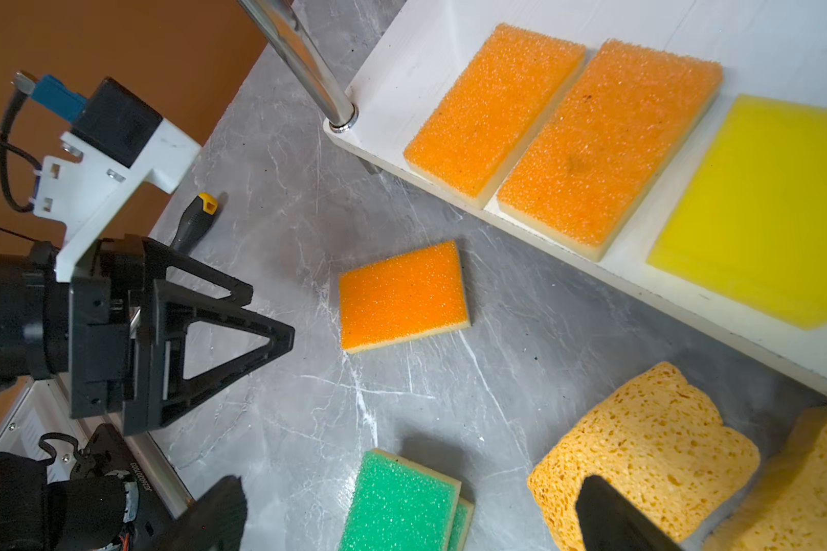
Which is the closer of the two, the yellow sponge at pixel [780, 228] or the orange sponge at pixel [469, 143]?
yellow sponge

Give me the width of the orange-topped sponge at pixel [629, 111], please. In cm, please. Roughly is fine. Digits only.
7

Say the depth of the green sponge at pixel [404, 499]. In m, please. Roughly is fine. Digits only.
0.22

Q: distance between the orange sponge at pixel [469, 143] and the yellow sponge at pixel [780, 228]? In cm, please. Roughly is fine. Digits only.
16

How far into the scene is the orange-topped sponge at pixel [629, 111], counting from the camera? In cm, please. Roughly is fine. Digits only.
20

